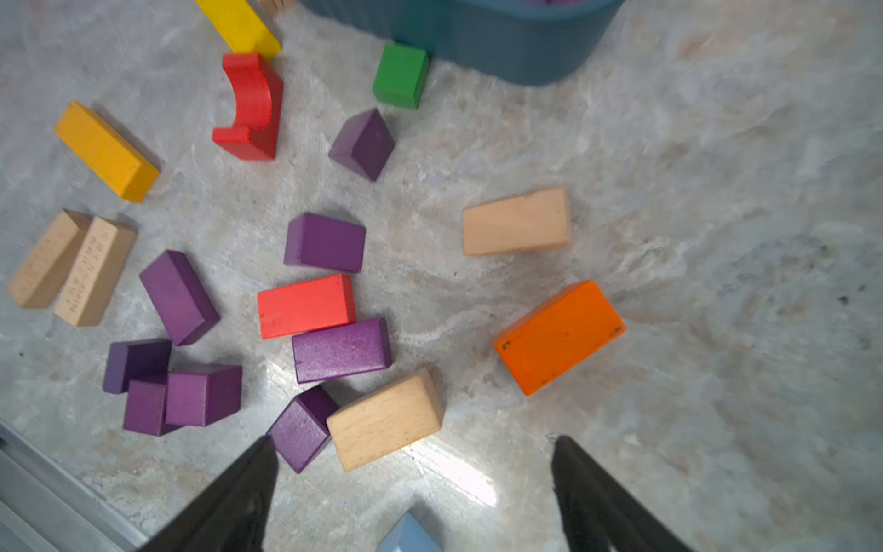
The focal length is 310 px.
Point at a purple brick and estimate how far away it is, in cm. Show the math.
Pixel: (185, 309)
Edge pixels: (157, 258), (200, 336)
Size in the image = sqrt((200 - 157)**2 + (336 - 258)**2) = 89 px
Actual size ~ 6.4 cm
Distance = focal length * actual size / size in the image = 310 * 6.4 / 89 = 22.3 cm
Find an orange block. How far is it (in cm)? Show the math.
Pixel: (575, 323)
Edge pixels: (508, 368), (607, 301)
Size in the image = sqrt((607 - 508)**2 + (368 - 301)**2) = 120 px
Actual size ~ 6.4 cm
Distance = focal length * actual size / size in the image = 310 * 6.4 / 120 = 16.5 cm
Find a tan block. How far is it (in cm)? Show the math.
Pixel: (522, 223)
Edge pixels: (463, 228), (569, 217)
Size in the image = sqrt((569 - 463)**2 + (228 - 217)**2) = 107 px
Actual size ~ 6.4 cm
Distance = focal length * actual size / size in the image = 310 * 6.4 / 107 = 18.5 cm
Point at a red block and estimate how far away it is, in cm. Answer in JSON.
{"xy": [249, 139], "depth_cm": 21.5}
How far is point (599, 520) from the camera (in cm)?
7.2
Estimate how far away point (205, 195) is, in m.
0.25
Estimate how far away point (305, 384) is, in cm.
22.2
